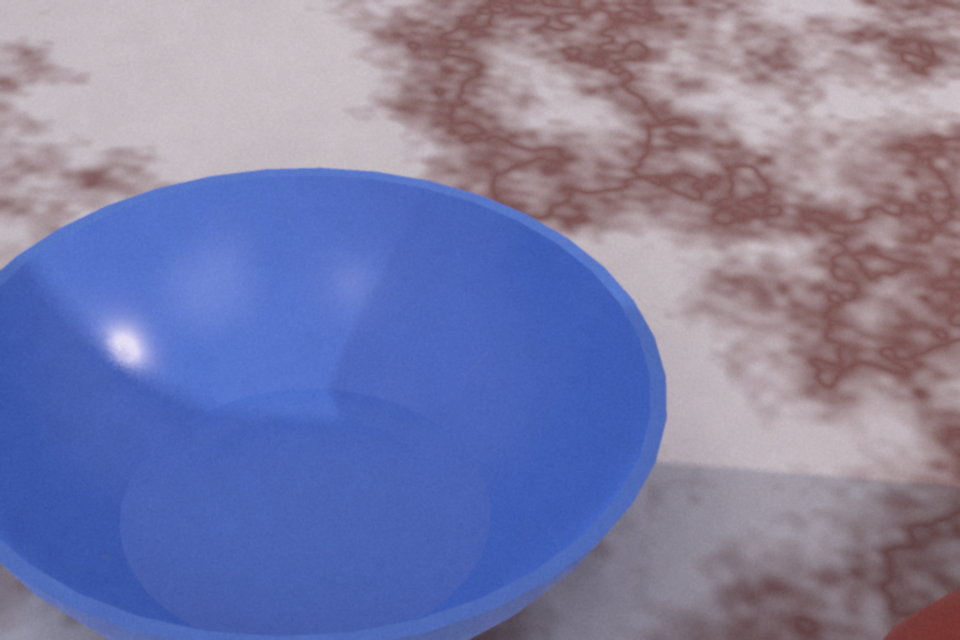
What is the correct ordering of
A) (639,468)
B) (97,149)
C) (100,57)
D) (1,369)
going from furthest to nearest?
(100,57) > (97,149) > (1,369) > (639,468)

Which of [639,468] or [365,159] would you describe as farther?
[365,159]

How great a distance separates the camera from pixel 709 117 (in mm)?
480

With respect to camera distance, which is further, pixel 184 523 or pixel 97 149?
pixel 97 149

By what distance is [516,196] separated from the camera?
447mm

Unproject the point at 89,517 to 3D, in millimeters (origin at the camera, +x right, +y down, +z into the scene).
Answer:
(-75, 38, 342)

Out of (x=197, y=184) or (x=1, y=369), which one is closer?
(x=1, y=369)

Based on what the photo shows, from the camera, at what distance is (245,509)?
0.35 metres

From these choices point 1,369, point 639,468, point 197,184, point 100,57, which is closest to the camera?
point 639,468

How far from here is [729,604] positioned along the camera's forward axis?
0.34 meters

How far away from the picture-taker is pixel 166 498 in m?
0.35

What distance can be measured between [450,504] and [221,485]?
4.6cm

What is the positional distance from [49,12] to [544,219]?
0.17m

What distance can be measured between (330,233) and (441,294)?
0.03m

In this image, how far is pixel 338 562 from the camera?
1.120ft

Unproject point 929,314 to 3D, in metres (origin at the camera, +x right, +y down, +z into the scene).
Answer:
(0.104, -0.001, 0.415)

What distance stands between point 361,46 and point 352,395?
155 mm

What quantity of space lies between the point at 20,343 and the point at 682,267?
0.521ft

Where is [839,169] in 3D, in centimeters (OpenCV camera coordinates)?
(9.3, -3.9, 46.2)

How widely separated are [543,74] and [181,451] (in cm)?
17.9

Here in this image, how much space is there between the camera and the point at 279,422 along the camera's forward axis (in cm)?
37.2

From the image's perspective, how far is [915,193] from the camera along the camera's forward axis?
0.46m

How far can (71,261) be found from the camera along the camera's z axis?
0.36 meters
